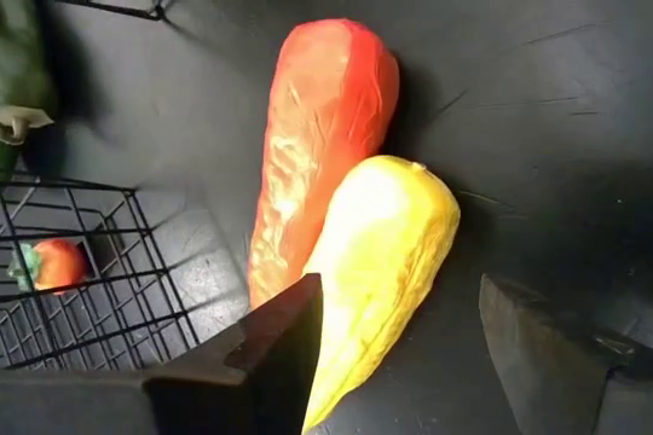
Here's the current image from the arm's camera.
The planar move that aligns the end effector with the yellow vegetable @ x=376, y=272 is 0.7 centimeters left and 0.3 centimeters up.
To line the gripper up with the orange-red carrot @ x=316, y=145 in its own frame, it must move 3.6 centimeters up.
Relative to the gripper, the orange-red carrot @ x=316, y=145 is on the left.
